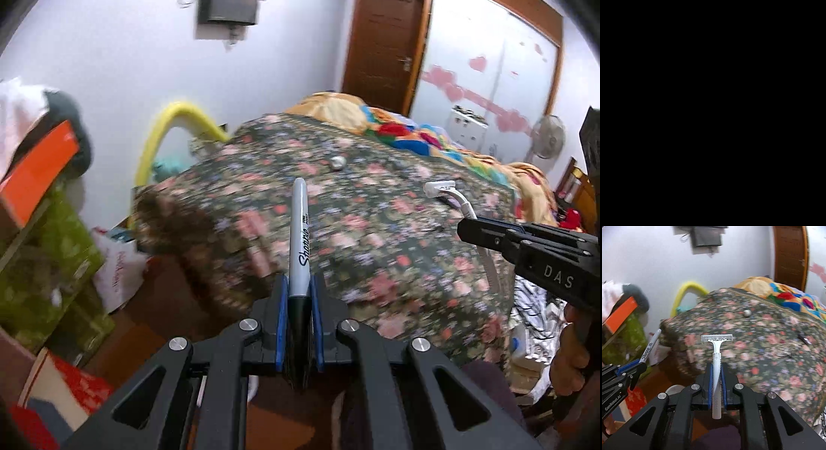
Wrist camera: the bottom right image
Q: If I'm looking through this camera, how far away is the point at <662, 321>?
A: 25.6 inches.
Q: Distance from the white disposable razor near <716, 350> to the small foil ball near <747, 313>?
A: 18.9 inches.
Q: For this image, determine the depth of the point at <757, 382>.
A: 11.8 inches.
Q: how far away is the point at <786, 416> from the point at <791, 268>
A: 115.5 inches.
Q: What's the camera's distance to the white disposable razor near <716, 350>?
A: 5.2 inches.
